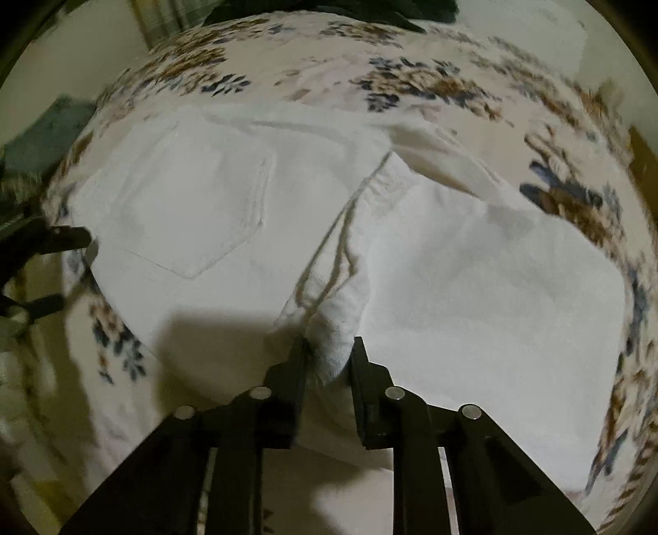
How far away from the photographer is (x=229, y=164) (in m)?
0.166

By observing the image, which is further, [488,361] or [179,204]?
[179,204]

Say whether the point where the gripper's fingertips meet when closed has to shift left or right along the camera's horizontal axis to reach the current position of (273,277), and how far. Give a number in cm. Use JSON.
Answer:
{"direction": "left", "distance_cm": 2.9}

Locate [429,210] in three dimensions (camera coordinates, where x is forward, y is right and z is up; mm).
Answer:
(151, 68, 43)

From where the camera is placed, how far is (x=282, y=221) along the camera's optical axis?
14.5cm

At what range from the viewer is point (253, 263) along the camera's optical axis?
0.137 metres

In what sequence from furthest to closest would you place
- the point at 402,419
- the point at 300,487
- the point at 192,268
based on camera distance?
the point at 192,268, the point at 300,487, the point at 402,419

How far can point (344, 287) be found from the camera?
0.122 meters

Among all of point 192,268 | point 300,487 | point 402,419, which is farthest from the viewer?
point 192,268

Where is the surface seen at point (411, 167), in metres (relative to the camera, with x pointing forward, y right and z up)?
(0.161, 0.061, 0.079)

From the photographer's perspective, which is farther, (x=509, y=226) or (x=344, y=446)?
(x=509, y=226)

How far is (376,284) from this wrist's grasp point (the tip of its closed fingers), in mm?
41

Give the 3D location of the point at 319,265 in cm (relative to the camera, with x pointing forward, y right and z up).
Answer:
(13.2, -0.3, 0.6)

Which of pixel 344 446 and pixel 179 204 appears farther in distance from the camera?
pixel 179 204

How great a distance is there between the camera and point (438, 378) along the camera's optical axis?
11.2 cm

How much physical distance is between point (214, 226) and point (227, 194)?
1.00 inches

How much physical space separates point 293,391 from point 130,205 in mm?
198

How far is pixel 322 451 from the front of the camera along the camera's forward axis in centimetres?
10.2

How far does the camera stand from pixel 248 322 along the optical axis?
0.126 meters

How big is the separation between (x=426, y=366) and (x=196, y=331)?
124 millimetres

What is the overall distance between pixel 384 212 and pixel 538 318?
0.406 ft

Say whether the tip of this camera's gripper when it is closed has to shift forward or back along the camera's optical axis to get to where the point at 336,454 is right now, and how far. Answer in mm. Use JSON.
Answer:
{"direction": "back", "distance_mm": 28}

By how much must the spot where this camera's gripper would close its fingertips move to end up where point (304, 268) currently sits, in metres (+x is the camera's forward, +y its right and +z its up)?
(0.004, -0.012, 0.041)

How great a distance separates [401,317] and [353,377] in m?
0.048

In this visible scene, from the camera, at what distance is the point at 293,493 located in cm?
9.7

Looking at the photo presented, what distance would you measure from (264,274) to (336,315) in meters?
0.049

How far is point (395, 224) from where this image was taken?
142 millimetres
